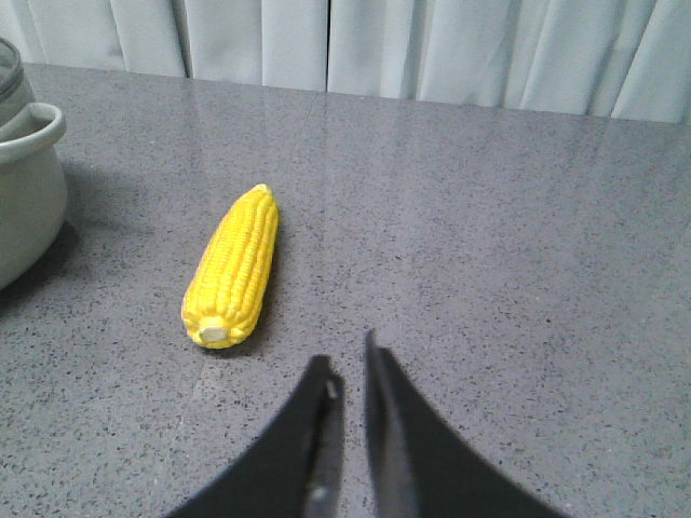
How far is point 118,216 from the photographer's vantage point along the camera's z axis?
0.476m

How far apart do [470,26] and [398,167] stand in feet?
0.755

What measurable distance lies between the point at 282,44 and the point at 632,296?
0.521m

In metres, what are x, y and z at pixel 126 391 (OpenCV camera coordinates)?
(-0.132, 0.089, 0.328)

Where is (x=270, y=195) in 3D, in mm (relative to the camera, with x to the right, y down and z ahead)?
(-61, -43, 454)

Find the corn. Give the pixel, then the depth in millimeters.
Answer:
(234,267), 354 millimeters

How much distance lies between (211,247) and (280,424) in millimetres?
311

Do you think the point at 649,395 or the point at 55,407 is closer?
the point at 55,407

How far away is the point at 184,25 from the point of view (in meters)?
0.723

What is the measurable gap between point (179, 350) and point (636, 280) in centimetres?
36.5

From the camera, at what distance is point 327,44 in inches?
27.89

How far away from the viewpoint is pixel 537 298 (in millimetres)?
418

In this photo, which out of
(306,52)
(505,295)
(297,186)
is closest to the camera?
(505,295)

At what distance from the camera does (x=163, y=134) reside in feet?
2.001

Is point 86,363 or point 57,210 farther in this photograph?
point 57,210

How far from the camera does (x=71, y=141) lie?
22.98 inches

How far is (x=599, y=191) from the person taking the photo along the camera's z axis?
22.03 inches

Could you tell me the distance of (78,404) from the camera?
12.56 inches
